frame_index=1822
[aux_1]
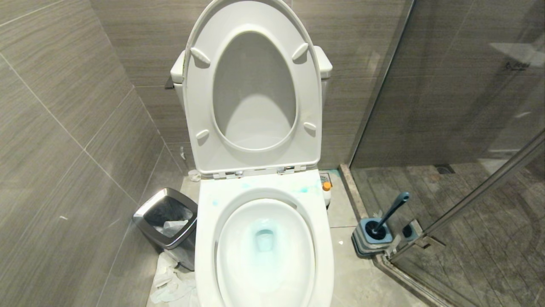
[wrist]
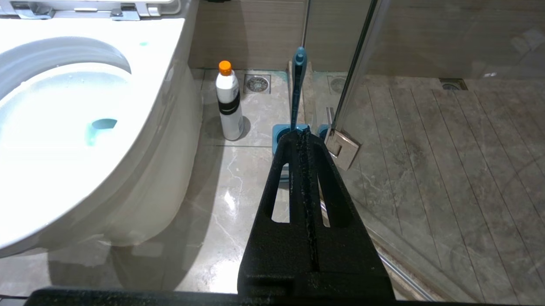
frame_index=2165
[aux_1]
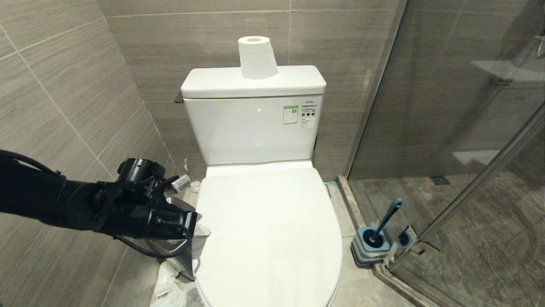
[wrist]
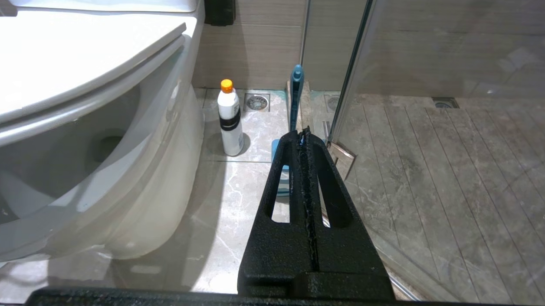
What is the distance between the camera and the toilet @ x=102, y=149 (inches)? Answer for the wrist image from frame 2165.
25.0 inches.
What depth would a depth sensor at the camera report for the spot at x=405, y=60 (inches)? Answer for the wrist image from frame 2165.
Maybe 14.0 inches.
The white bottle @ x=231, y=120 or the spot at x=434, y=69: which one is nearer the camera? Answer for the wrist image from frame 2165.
The spot at x=434, y=69 is closer to the camera.
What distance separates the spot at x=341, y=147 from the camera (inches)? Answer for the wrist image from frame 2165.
Approximately 19.8 inches.
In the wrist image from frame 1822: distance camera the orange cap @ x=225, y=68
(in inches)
The orange cap @ x=225, y=68 sits about 25.8 inches away.
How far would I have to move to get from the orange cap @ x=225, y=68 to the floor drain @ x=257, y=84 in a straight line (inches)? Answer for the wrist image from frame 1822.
Roughly 10.8 inches in a straight line.
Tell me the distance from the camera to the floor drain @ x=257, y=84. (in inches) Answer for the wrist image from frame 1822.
36.3 inches, roughly.
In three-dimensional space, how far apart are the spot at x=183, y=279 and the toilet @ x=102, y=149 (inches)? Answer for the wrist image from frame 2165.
About 13.7 inches apart.
